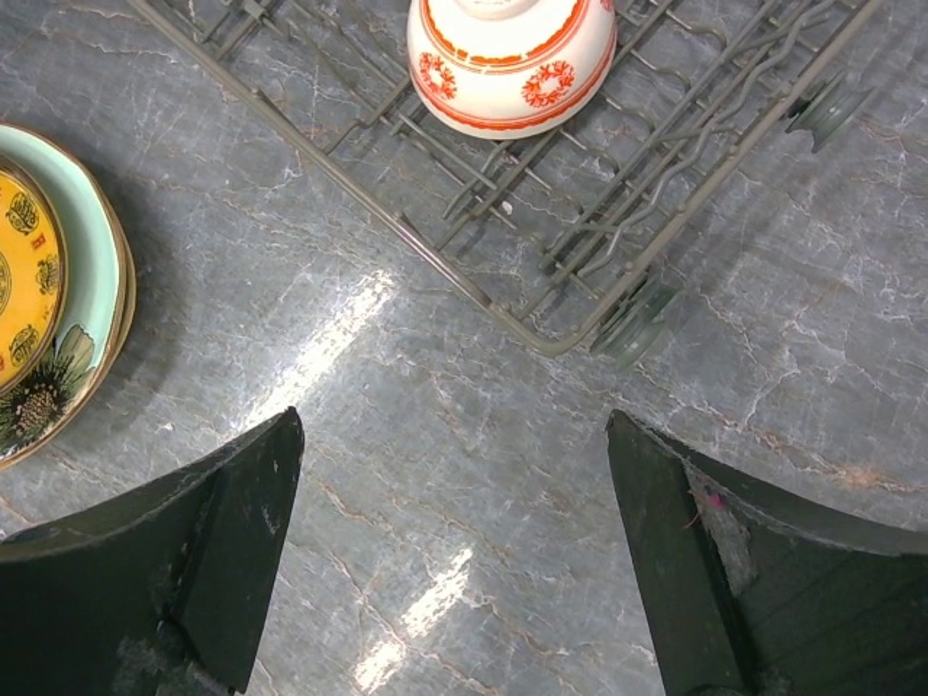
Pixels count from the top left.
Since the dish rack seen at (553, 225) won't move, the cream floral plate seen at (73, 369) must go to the right in the image to meet it.
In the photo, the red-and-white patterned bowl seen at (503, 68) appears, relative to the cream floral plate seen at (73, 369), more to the right.
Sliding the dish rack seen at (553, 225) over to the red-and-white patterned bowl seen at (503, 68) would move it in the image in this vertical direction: up.
